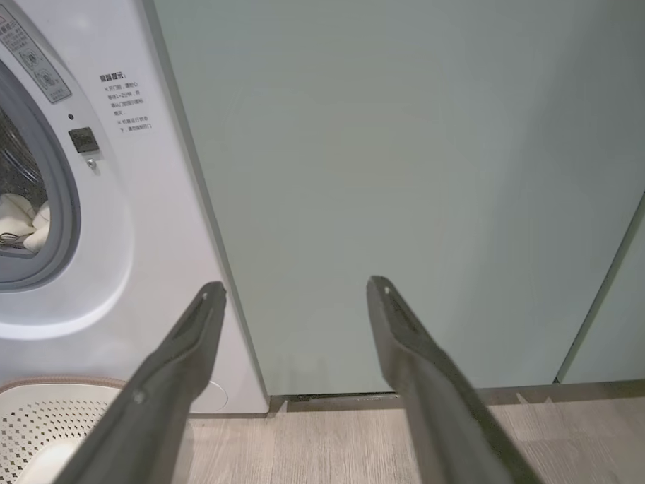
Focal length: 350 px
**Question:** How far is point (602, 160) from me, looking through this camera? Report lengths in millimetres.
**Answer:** Around 313 millimetres

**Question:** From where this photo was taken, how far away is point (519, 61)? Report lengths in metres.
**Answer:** Around 0.265 metres

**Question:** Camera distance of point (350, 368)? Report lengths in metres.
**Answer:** Around 0.473 metres

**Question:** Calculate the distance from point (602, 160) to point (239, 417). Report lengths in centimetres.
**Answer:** Around 58.6 centimetres

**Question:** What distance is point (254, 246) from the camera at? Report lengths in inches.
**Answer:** Around 13.9 inches

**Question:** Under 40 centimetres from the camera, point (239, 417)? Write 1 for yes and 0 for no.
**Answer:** 0

